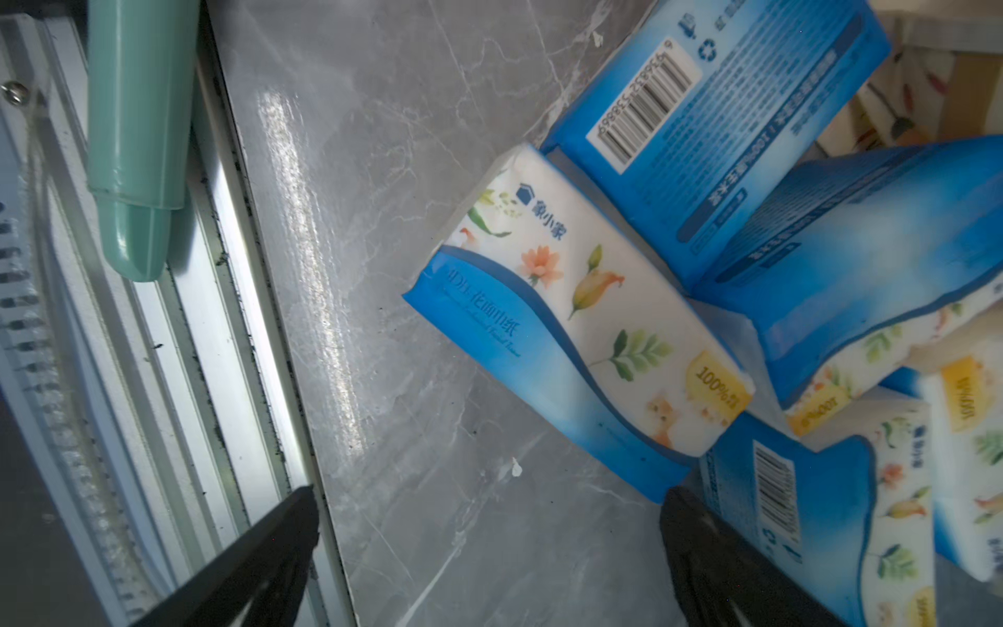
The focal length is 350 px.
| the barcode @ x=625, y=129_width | 1.9 centimeters |
